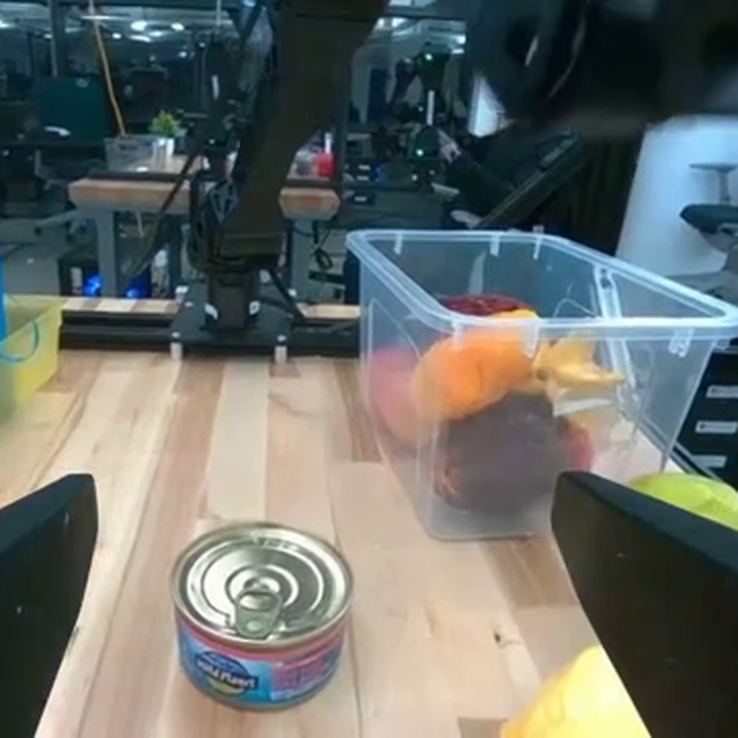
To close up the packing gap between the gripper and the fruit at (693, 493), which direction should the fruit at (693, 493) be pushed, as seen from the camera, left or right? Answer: Left
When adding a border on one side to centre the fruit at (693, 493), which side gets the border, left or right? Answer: Right
